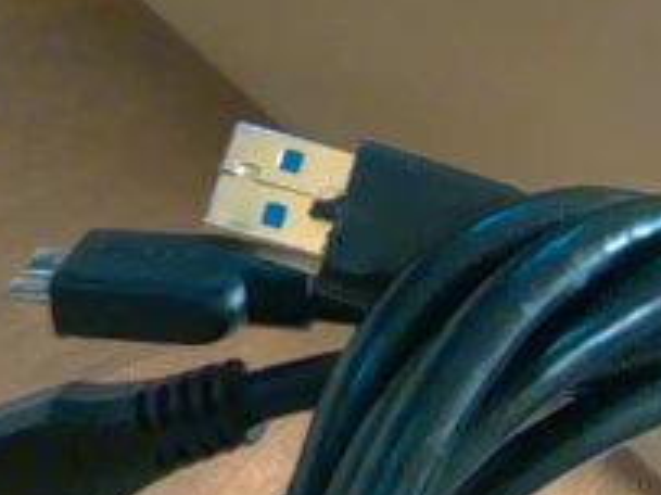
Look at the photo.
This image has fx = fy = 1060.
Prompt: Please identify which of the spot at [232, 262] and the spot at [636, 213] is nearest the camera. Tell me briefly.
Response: That would be the spot at [636, 213].

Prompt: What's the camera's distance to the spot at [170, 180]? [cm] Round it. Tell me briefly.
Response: Maybe 77 cm.

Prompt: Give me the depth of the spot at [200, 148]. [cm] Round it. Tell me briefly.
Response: 83 cm or so.

